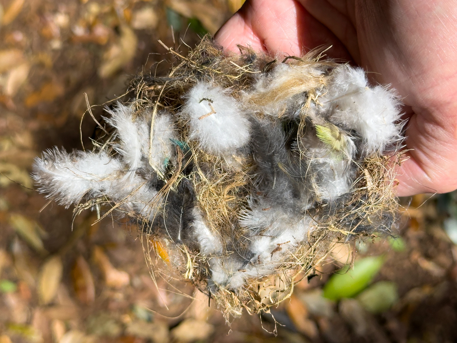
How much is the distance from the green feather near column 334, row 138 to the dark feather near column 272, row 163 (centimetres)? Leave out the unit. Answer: 2.2
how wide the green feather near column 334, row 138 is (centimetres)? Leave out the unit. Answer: 0.7
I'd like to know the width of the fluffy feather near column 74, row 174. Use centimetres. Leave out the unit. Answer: 1.8
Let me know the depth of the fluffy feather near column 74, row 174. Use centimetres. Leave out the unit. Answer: 14.6
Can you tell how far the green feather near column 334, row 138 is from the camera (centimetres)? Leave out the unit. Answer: 13.3
